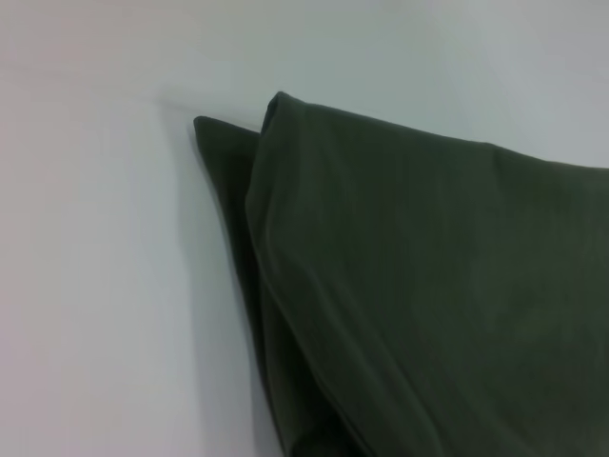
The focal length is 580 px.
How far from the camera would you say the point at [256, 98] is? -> ~32.2 centimetres
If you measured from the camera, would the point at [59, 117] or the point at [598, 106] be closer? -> the point at [59, 117]
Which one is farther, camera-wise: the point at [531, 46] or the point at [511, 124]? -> the point at [531, 46]
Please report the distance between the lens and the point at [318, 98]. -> ~35.1 centimetres
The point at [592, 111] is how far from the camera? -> ~56.9 centimetres
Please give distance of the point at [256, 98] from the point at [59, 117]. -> ~11.0 centimetres
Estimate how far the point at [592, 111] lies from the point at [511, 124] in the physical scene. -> ~16.1 centimetres
